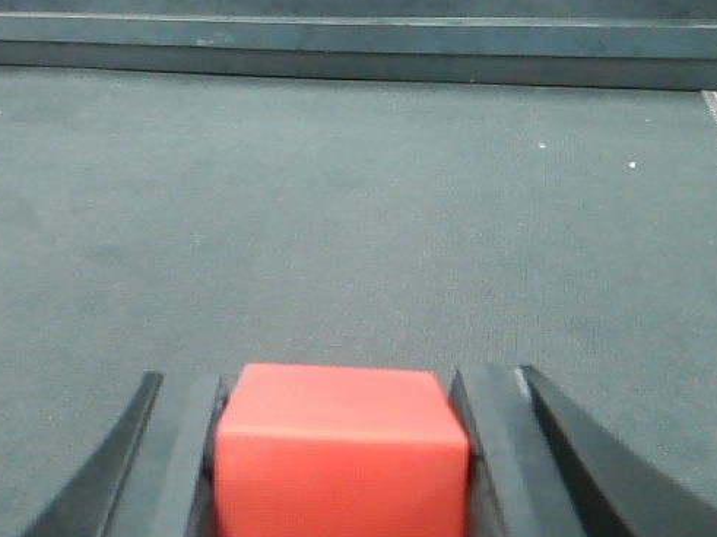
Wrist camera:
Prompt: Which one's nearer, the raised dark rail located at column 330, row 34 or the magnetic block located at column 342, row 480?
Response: The magnetic block.

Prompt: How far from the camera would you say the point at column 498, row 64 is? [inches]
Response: 36.1 in.

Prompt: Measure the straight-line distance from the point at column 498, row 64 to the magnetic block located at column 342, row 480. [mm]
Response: 889 mm.

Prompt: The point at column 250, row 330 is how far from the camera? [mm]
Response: 554 mm.

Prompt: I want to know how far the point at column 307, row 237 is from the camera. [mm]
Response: 657 mm.

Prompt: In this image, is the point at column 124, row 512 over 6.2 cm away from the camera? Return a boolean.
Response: True

